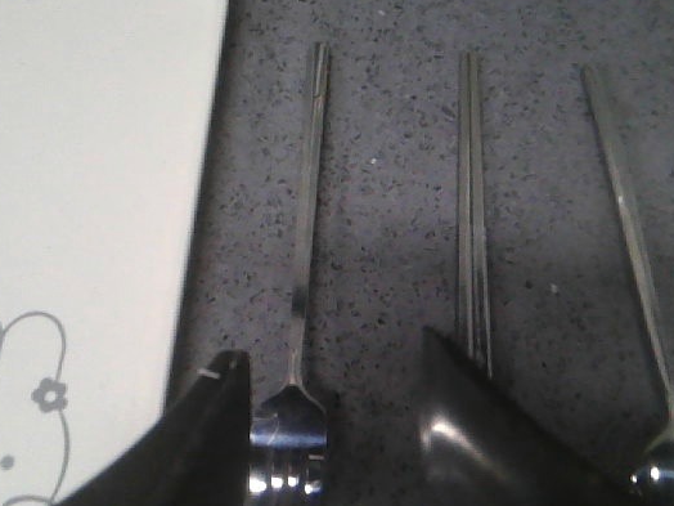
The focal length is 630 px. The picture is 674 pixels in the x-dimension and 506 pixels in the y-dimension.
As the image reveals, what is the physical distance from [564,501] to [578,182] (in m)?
0.195

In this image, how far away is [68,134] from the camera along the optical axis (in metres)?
0.242

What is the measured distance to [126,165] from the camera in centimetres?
23.9

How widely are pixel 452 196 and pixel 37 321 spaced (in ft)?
0.512

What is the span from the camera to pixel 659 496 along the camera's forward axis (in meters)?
0.213

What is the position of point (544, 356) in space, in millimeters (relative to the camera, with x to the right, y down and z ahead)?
(73, 36, 226)

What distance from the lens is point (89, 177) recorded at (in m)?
0.237

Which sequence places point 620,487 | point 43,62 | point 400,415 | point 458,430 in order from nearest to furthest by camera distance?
point 620,487 < point 458,430 < point 400,415 < point 43,62

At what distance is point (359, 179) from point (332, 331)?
0.059 m

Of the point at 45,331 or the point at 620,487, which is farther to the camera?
the point at 45,331

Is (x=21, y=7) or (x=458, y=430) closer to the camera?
(x=458, y=430)

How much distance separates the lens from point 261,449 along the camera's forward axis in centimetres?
20.3

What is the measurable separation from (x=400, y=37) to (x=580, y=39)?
0.074 meters

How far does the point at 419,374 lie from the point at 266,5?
161 millimetres

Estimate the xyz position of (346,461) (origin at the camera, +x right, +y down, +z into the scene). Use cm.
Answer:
(0.3, 6.9, 21.5)

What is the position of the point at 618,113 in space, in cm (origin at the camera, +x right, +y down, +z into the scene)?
(11.1, -5.5, 25.2)

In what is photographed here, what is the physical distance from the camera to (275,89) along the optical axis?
0.251 m

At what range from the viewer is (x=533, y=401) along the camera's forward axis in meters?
0.222

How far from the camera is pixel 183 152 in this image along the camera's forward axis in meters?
0.241

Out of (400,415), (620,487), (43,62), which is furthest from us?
(43,62)

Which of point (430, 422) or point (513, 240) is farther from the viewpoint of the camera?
point (513, 240)

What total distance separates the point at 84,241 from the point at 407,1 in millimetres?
162

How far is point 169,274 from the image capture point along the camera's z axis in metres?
0.228
